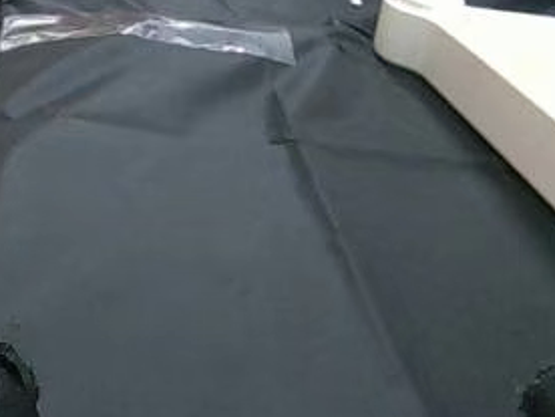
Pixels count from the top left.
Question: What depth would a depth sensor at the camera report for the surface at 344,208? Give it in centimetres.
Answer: Around 36.7 cm.

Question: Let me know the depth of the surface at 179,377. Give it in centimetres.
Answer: Around 25.0 cm.

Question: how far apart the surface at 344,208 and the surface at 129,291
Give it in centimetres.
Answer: Around 12.0 cm.

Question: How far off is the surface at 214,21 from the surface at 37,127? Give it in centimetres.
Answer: Around 21.6 cm.

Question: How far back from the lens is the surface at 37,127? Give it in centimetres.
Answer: Around 37.8 cm.

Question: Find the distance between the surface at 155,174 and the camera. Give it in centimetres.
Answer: Around 36.1 cm.

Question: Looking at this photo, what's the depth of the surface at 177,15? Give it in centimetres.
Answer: Around 56.0 cm.

